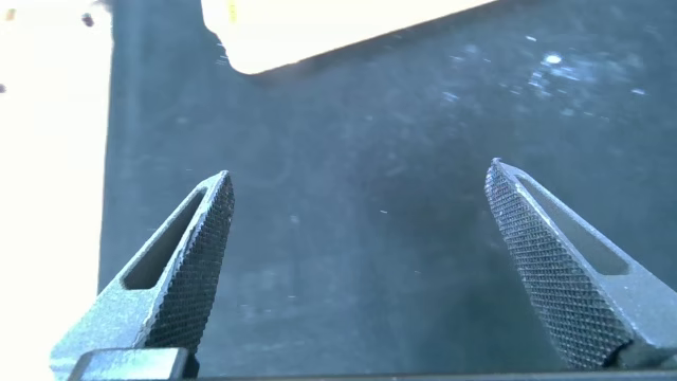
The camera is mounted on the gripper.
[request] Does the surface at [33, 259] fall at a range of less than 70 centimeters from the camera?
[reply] Yep.
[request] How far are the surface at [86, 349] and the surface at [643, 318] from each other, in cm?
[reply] Roughly 10.6 centimeters.
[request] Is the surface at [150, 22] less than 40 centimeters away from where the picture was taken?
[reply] Nope.
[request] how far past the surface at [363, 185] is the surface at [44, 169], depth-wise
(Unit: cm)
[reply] Roughly 7.6 centimeters.
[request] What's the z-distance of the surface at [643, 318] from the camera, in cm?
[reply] Roughly 6.5 centimeters.
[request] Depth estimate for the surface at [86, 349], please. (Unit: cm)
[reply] Roughly 6.3 centimeters.
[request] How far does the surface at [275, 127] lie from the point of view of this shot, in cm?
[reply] Roughly 38.8 centimeters.
